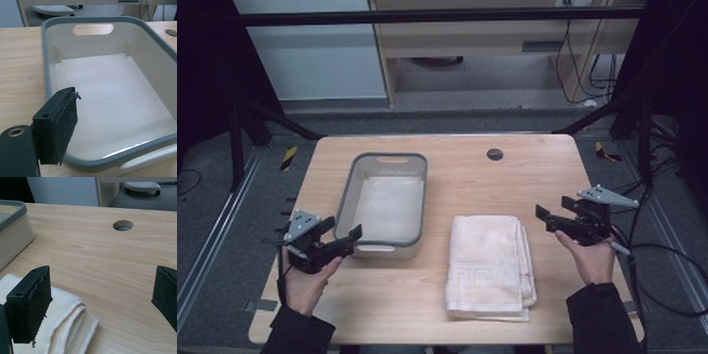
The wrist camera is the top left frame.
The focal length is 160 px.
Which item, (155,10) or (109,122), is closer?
(109,122)

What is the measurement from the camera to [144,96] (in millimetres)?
285

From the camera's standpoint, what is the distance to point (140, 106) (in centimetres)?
26.9

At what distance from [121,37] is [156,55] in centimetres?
10.1

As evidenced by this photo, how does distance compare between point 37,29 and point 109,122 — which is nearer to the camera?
point 109,122

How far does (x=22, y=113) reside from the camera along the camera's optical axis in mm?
261

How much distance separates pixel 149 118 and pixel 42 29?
0.739ft

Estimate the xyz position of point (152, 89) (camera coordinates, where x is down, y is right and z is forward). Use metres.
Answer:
(0.002, 0.124, 0.296)

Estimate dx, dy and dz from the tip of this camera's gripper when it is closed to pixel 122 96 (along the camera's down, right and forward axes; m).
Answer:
(0.008, 0.036, 0.173)

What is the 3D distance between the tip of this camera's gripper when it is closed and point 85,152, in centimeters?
13.4

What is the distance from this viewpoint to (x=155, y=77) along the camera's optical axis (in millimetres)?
285

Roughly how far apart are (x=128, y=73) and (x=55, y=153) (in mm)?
283

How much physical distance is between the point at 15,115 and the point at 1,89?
66mm

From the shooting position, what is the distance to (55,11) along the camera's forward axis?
171.4cm

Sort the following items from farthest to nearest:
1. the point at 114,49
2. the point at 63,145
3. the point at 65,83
the point at 114,49
the point at 65,83
the point at 63,145

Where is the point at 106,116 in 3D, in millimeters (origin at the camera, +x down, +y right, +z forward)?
(44, 30, 256)

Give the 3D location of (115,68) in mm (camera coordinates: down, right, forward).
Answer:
(-44, 59, 340)

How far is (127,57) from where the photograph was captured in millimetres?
366

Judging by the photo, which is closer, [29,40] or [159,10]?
[29,40]

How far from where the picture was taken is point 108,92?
292mm

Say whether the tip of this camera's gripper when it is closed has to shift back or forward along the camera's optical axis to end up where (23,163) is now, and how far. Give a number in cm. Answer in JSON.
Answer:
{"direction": "back", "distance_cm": 5.9}

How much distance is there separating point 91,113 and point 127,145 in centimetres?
7.6

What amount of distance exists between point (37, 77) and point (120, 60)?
0.18 metres

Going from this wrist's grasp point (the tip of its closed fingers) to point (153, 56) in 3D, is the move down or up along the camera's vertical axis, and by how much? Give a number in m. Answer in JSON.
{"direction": "up", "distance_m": 0.068}

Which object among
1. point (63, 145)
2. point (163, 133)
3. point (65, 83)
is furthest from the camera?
point (65, 83)

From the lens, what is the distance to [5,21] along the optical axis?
126.0cm
